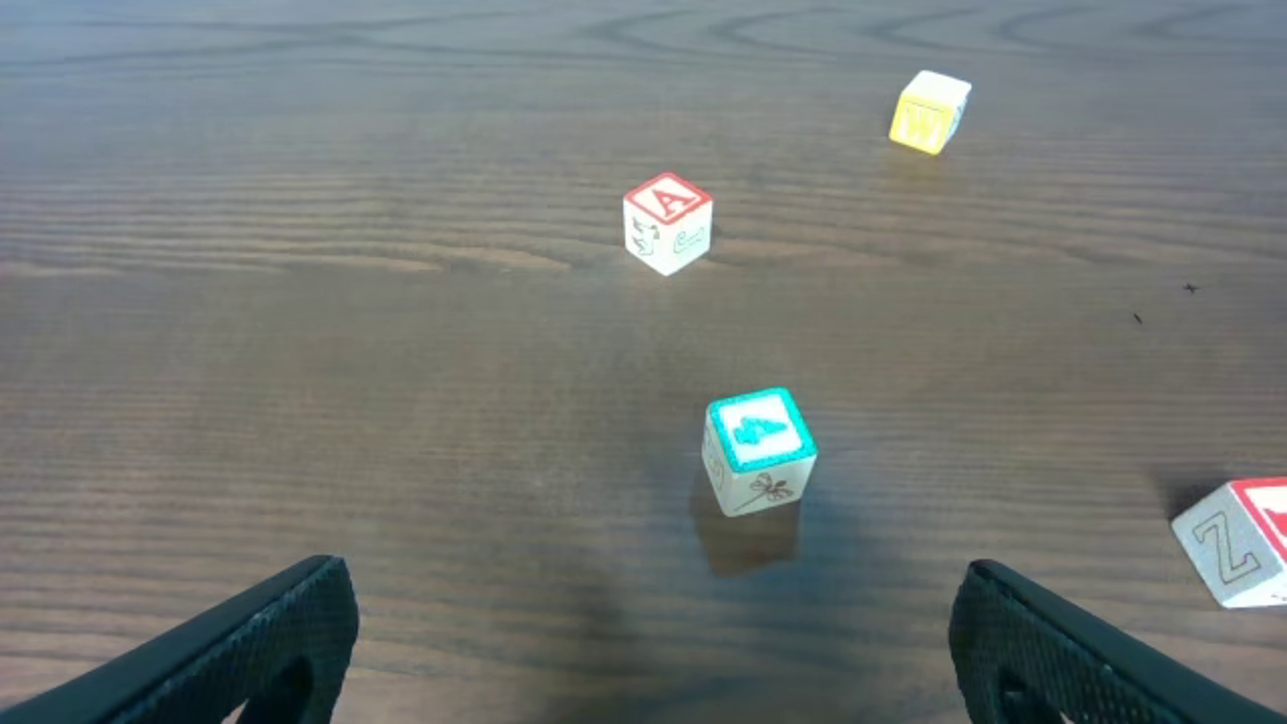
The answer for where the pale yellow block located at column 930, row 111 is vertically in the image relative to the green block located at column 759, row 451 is up.
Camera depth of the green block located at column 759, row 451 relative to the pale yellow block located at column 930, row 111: closer.
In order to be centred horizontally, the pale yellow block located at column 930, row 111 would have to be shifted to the left.
